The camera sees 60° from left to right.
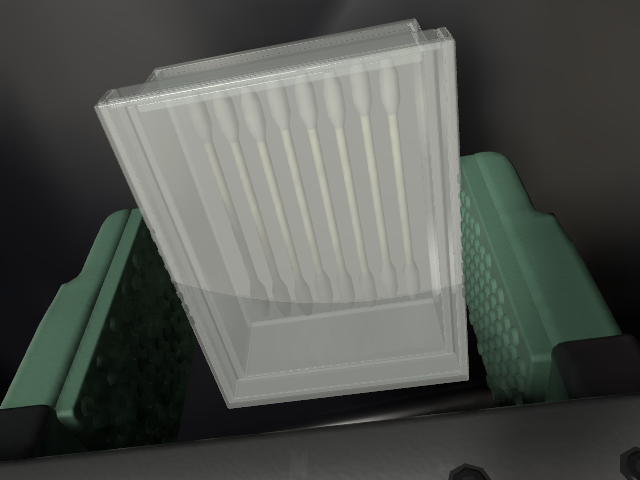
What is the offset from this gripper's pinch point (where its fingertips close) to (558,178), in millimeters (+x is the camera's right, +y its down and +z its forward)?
(66, -18, 17)

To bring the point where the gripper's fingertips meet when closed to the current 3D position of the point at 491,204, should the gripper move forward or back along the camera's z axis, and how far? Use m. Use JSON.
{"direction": "back", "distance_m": 0.030}

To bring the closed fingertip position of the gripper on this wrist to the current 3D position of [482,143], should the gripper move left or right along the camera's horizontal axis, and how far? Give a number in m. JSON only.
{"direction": "right", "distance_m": 0.044}

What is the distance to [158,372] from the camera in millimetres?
116

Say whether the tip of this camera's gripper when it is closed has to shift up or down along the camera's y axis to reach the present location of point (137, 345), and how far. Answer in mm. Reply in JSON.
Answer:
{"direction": "down", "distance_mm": 20}

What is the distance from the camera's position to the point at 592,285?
8.3 centimetres

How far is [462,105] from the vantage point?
13.6 centimetres

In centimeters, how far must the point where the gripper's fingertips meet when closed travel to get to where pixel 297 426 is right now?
10.8

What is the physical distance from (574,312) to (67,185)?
0.13 m

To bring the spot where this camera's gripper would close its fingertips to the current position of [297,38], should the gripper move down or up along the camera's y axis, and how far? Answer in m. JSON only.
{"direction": "up", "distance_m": 0.047}

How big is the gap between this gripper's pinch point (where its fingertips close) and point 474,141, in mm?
50

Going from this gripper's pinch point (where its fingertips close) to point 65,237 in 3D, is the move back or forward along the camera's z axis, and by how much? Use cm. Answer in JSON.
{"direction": "forward", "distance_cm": 2.8}

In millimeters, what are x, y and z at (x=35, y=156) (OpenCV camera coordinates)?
(-75, -22, 144)

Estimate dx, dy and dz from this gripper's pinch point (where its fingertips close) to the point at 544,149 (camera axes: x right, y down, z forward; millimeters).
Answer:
(60, -25, 12)

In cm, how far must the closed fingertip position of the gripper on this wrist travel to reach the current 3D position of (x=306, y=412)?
10.0

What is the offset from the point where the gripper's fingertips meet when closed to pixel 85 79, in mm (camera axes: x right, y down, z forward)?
(-55, -40, 1)

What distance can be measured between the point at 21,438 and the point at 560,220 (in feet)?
0.46

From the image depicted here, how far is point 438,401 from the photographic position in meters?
0.20

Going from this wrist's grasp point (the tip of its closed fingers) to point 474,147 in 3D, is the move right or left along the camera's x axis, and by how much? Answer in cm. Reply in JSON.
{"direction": "right", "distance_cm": 4.2}

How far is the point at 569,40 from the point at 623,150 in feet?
0.12
